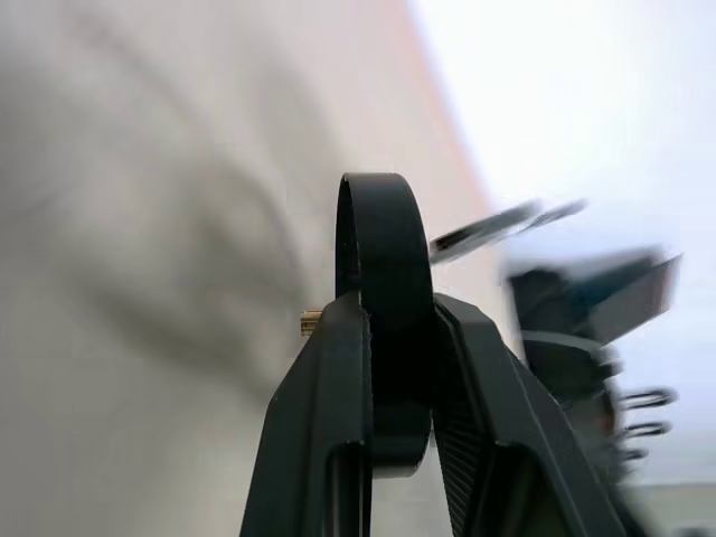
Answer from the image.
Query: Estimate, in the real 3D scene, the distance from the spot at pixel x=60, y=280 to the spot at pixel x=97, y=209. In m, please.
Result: 0.023 m
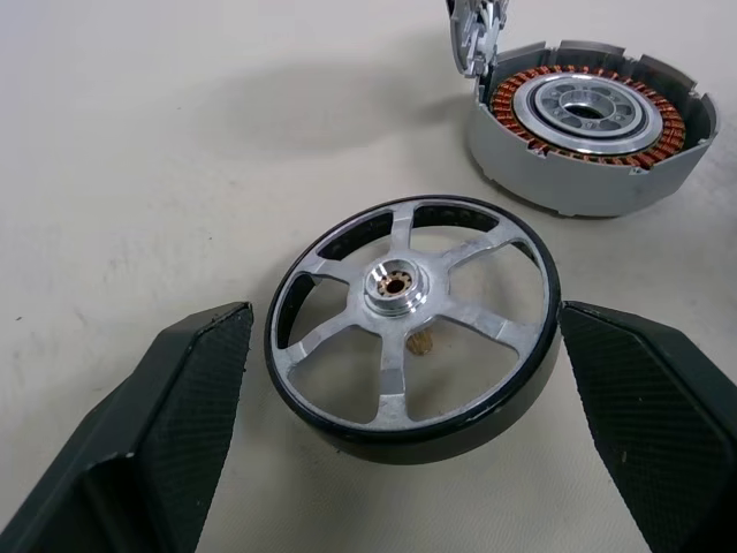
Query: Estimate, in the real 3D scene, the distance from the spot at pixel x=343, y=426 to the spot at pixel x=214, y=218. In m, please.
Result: 0.112 m
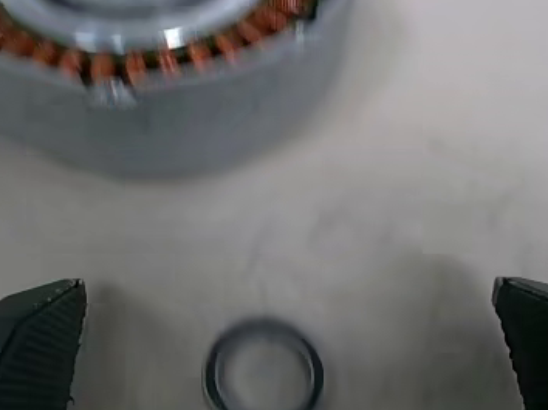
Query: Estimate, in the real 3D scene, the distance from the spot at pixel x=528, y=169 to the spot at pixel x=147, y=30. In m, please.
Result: 0.080 m
